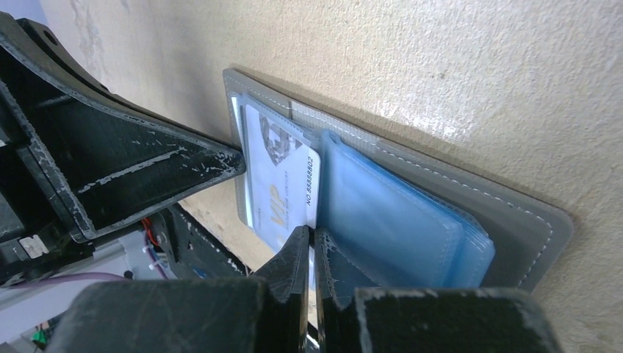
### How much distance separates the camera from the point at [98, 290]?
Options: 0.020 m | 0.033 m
0.033 m

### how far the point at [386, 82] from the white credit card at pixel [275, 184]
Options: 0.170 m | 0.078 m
0.078 m

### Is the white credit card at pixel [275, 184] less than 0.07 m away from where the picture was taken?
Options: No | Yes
No

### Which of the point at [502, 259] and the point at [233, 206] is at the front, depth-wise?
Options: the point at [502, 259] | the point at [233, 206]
the point at [502, 259]

